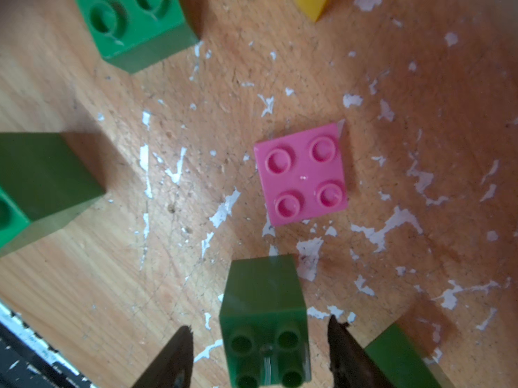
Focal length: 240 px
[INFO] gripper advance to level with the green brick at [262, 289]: 7 millimetres.
